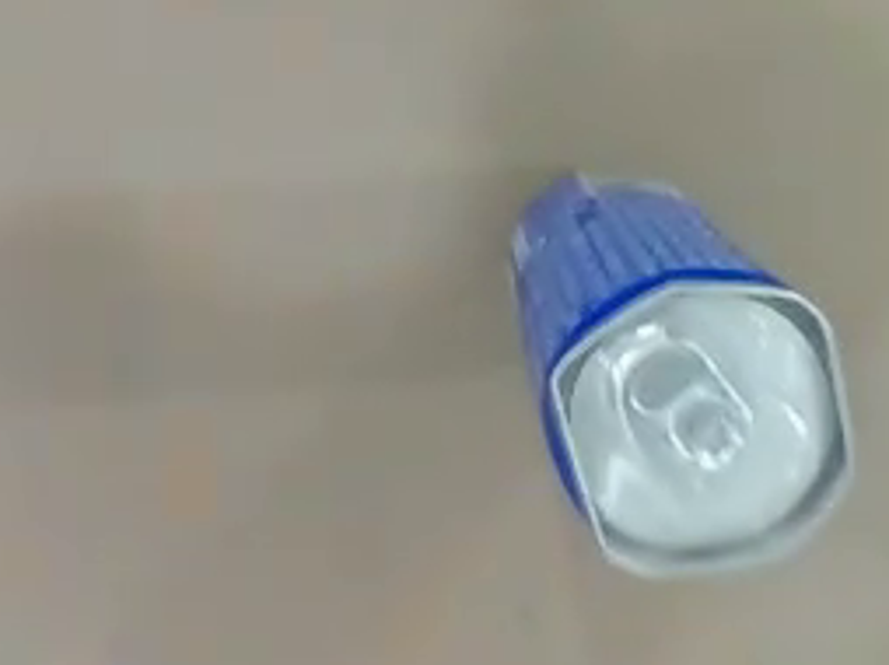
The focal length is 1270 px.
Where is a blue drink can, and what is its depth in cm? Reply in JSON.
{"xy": [684, 365], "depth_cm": 20.4}
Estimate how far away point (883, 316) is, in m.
0.35
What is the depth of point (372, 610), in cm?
34.6
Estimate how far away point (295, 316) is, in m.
0.33
